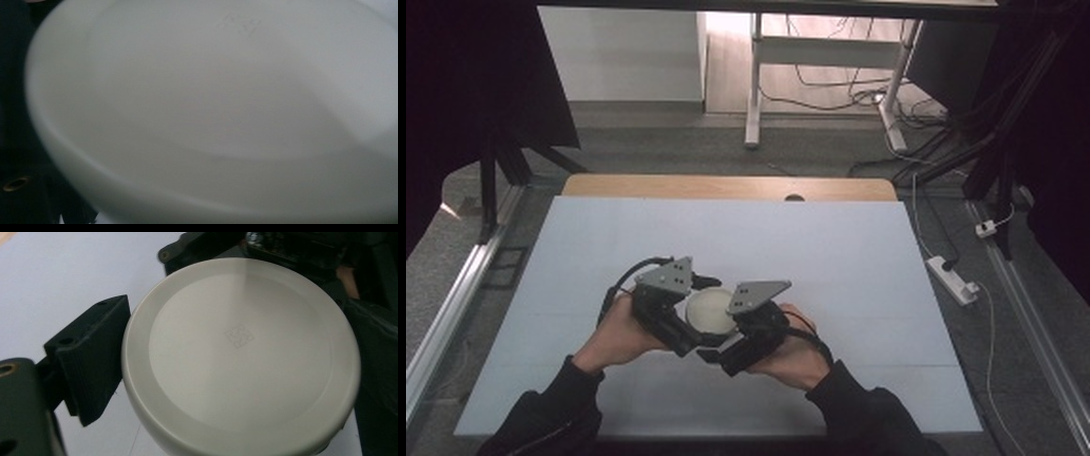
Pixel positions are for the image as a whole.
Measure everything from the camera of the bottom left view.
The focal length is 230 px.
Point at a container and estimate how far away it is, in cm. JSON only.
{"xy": [240, 356], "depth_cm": 7.7}
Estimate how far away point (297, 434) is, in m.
0.063
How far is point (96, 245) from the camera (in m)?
0.360
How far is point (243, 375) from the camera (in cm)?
7.4
